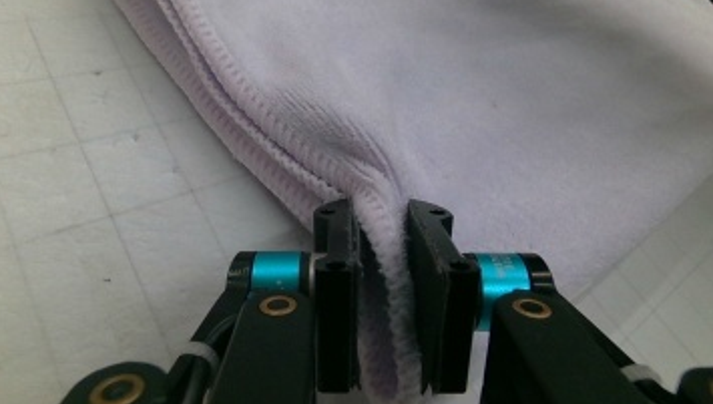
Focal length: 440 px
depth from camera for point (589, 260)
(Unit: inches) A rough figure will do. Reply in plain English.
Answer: Measured from the camera, point (589, 260) is 5 inches away.
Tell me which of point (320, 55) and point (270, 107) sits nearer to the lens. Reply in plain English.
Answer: For point (320, 55) versus point (270, 107), closer to the camera is point (270, 107).
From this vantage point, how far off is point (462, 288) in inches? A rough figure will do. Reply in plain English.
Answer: From the lens, point (462, 288) is about 3 inches away.
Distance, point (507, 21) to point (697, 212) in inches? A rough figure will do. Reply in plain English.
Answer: The distance from point (507, 21) to point (697, 212) is 5 inches.
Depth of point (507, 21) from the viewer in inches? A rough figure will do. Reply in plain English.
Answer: Point (507, 21) appears at a camera distance of 8 inches.
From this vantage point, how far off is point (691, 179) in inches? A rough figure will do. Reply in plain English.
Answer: Point (691, 179) sits 8 inches from the camera.
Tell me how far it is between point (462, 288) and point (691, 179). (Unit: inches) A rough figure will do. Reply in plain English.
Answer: The segment joining point (462, 288) and point (691, 179) has a length of 7 inches.
